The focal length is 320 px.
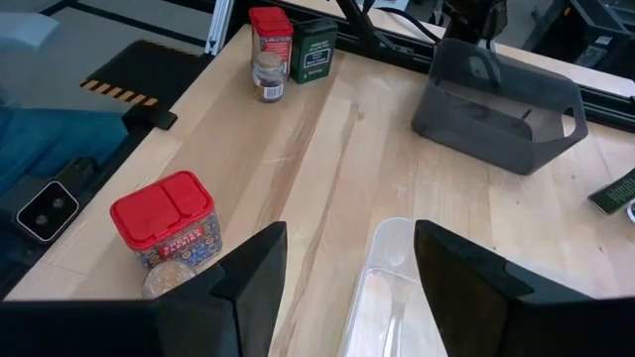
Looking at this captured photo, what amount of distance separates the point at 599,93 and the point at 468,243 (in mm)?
657

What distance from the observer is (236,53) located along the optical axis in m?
0.506

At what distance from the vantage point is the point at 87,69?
1.636 meters

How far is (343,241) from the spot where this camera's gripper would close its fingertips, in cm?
23.1

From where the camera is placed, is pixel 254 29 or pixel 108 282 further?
pixel 254 29

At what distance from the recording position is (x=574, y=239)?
0.380 m

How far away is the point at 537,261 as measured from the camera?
0.354 m

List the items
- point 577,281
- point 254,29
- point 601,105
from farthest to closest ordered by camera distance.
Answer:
point 601,105 > point 254,29 > point 577,281

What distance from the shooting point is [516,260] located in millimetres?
351

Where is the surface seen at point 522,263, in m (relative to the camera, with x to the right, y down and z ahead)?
(0.221, 0.093, 0.350)

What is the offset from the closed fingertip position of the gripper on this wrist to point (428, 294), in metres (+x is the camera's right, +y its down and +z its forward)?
(0.022, 0.016, -0.012)

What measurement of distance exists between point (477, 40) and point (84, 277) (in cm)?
57.2

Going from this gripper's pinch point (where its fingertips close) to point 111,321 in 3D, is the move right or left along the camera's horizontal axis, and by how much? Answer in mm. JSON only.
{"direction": "left", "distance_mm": 34}

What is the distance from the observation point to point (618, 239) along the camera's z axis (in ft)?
1.279

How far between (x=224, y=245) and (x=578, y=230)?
0.413 meters

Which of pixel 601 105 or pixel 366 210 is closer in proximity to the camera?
pixel 366 210

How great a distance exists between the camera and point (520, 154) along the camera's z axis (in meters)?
0.401

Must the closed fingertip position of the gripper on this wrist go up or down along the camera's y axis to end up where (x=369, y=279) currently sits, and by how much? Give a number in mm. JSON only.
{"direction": "down", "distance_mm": 80}

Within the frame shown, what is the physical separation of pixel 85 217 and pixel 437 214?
0.367 m

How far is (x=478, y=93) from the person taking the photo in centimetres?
50.1

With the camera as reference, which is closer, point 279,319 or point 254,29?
point 279,319

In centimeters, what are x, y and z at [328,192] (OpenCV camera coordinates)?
(1.1, 1.7, 37.0)

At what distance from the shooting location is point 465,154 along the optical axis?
17.36 inches

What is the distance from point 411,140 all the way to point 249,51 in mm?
290

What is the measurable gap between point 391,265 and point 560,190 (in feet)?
0.902

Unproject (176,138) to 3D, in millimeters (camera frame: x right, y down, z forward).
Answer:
(-171, -47, 385)

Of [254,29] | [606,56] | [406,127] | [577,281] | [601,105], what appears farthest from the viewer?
[606,56]
